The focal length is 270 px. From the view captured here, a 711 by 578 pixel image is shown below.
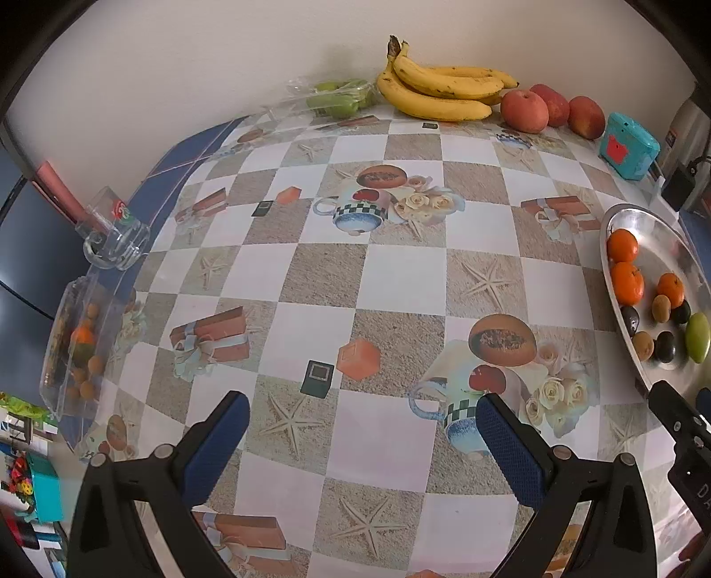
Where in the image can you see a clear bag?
[340,100]

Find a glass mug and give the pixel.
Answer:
(113,234)

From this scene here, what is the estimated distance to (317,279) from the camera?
221mm

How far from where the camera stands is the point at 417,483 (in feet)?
0.476

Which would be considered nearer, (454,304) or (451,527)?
(451,527)

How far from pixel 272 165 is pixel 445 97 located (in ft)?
0.841

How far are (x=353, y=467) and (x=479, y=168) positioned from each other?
30.2 cm

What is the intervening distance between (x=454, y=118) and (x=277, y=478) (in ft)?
1.450

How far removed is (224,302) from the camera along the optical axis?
0.230 m

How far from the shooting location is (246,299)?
0.226 m

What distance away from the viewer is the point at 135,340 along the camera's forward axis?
0.235 metres

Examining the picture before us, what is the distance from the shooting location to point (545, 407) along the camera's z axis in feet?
0.484

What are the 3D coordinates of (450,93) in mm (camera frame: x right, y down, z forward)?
(122, -295, 265)

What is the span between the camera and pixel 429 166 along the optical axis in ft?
0.845

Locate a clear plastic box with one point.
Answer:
(76, 343)

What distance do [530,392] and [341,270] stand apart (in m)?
0.173

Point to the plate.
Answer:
(658, 249)

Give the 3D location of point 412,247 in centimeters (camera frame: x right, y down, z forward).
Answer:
(4.3, -5.4, 22.0)

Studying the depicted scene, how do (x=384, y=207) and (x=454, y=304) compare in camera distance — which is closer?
(x=454, y=304)

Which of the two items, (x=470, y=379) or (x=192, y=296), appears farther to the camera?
(x=192, y=296)

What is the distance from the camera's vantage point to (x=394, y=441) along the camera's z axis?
6.27 inches
